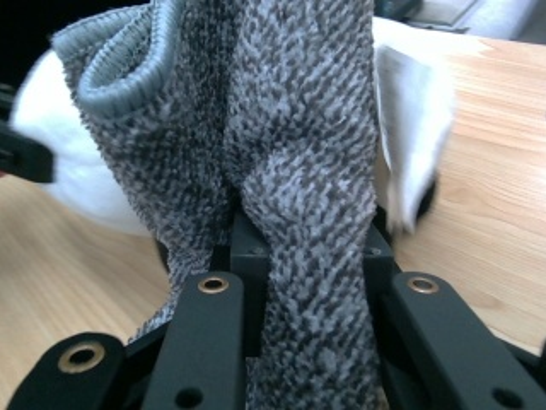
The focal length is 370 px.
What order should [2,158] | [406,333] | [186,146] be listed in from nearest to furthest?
[406,333], [186,146], [2,158]

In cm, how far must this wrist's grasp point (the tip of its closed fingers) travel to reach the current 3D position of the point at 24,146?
15.3

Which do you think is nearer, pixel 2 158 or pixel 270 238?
pixel 270 238

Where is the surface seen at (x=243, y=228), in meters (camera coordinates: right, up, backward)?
(-0.007, -0.005, -0.084)

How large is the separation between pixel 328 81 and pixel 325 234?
3.0 centimetres

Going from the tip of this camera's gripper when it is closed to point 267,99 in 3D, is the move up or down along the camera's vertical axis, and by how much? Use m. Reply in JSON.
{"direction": "up", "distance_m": 0.027}

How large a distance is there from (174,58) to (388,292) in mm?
65

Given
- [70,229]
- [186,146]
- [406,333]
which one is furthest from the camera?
[70,229]

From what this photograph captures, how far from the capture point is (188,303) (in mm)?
65

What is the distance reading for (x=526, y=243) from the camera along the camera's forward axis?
0.680 feet

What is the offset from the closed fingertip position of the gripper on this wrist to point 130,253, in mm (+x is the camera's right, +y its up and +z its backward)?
(-109, -28, -151)

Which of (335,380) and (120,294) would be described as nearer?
(335,380)

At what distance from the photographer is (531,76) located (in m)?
0.296

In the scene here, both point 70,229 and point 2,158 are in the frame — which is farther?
point 70,229

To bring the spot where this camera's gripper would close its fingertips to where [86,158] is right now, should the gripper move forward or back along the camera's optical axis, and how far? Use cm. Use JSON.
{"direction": "forward", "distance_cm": 6.8}

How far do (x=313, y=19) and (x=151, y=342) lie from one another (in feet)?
0.220

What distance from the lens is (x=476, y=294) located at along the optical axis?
19.5 centimetres

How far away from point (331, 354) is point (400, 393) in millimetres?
13

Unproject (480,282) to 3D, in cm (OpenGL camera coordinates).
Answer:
(11.0, -4.1, -19.9)

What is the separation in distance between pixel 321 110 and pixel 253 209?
0.024 metres

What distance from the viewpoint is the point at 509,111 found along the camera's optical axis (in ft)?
0.904

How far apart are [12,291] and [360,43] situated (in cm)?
29.7

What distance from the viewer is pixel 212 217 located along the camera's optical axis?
9.6cm

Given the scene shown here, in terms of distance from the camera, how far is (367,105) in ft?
0.244

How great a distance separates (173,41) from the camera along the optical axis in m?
0.076

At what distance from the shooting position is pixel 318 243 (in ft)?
0.231

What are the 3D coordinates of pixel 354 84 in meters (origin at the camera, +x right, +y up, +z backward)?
(0.016, 0.023, -0.073)
